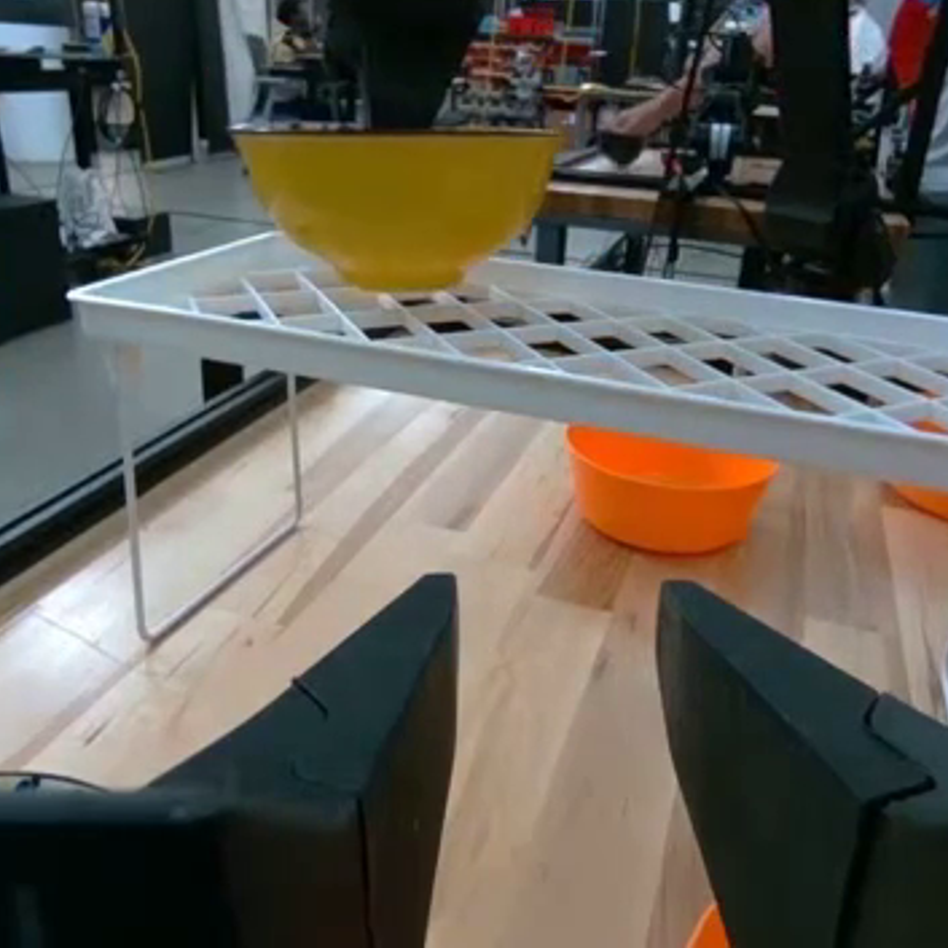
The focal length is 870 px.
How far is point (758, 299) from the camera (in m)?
0.351
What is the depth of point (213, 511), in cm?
48.4
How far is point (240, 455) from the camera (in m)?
0.549
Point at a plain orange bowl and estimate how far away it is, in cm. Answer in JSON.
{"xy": [670, 495], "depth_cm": 44.2}
